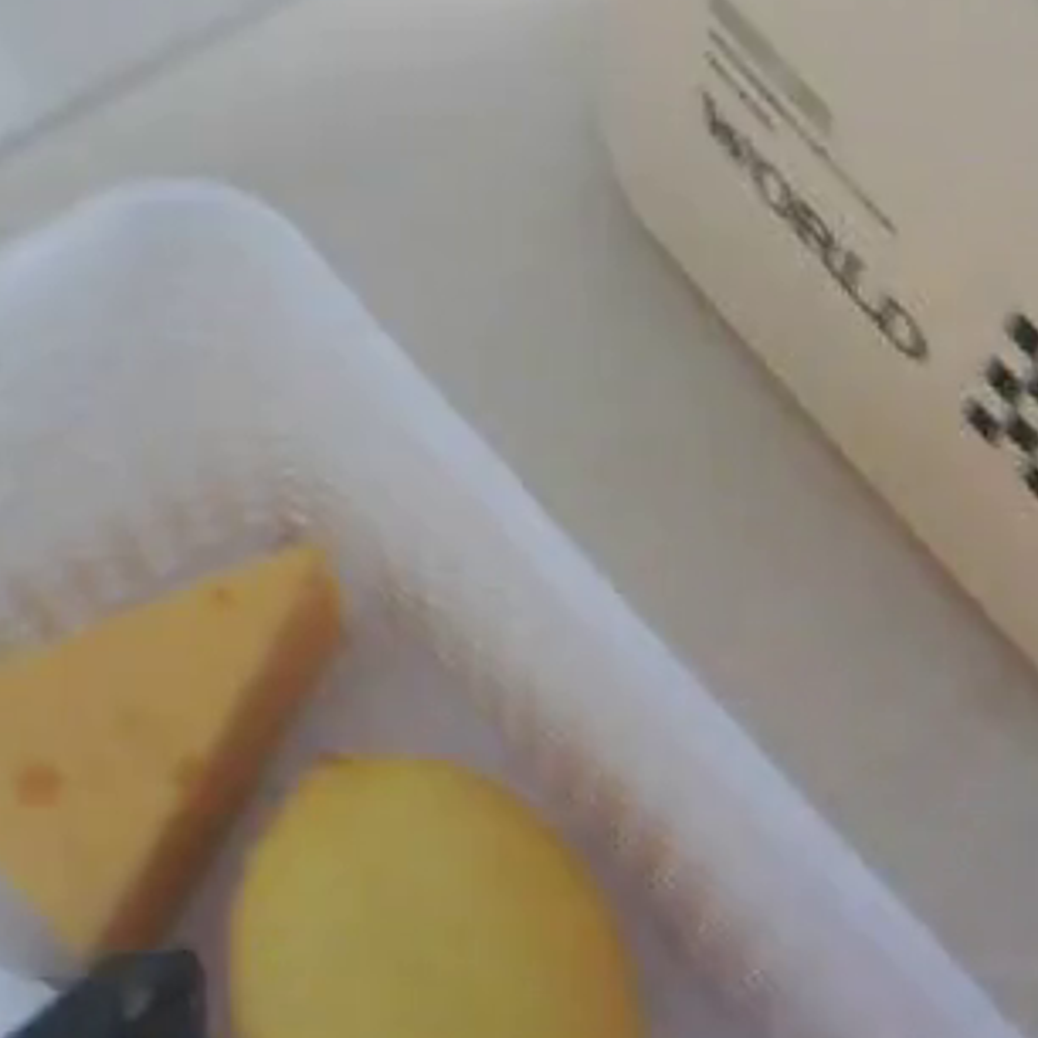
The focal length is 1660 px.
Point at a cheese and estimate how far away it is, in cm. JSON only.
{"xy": [103, 758], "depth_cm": 24.4}
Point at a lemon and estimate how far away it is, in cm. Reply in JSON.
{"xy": [435, 982], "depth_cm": 21.8}
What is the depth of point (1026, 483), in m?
0.24
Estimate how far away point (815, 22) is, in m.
0.21
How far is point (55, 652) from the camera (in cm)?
24.9
